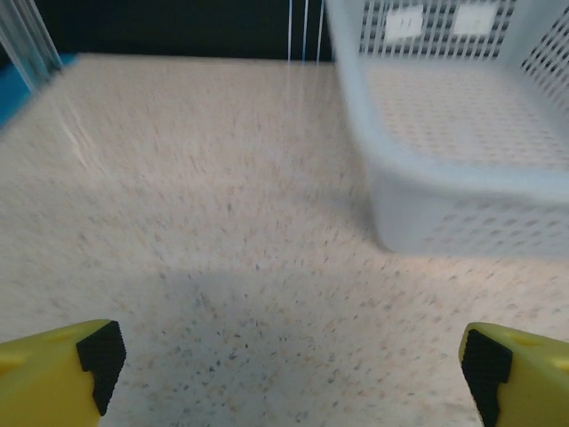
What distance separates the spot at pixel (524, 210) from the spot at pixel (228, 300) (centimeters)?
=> 16.2 cm
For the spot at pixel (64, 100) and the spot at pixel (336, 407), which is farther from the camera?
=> the spot at pixel (64, 100)
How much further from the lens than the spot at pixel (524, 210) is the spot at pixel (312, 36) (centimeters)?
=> 26.3 cm
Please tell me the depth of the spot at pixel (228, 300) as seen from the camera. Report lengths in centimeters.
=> 20.7 cm
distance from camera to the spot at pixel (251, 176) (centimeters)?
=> 28.1 cm
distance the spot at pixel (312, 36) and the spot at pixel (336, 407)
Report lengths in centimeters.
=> 40.2 cm
